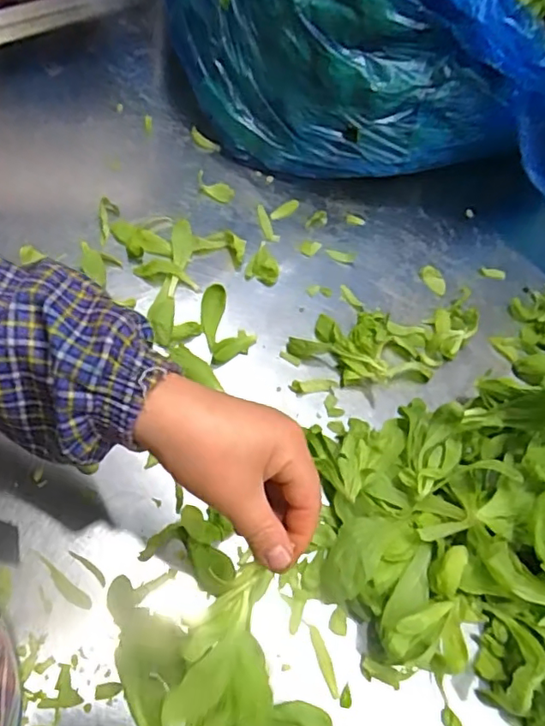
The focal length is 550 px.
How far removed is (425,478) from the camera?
0.453 meters

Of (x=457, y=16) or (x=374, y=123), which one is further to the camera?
(x=374, y=123)

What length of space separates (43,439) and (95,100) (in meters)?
0.515

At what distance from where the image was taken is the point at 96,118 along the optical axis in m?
0.667

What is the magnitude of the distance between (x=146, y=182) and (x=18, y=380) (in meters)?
0.412

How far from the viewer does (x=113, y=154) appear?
65.4 cm

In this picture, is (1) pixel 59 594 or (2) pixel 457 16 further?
(2) pixel 457 16

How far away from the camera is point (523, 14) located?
526 mm

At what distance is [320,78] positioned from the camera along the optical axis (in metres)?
0.552

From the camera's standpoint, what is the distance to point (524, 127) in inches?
22.61

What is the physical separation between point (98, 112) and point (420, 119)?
36.8 cm

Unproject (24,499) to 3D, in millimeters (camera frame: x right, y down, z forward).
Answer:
(-209, 116, 416)

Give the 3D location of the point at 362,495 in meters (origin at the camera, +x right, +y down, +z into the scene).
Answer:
(0.069, 0.117, 0.465)

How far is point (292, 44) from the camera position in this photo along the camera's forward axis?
546mm

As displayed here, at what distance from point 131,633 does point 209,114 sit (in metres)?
0.547

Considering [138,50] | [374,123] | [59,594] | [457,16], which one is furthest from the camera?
[138,50]

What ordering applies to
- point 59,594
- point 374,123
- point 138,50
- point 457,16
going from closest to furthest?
point 59,594 → point 457,16 → point 374,123 → point 138,50

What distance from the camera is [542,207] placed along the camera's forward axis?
686 millimetres

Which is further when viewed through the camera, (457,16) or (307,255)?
(307,255)

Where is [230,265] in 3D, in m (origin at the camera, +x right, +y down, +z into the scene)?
(-0.052, -0.094, 0.583)

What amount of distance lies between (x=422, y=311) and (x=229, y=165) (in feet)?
0.906

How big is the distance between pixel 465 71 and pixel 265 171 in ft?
0.712

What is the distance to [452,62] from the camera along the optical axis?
0.543 meters
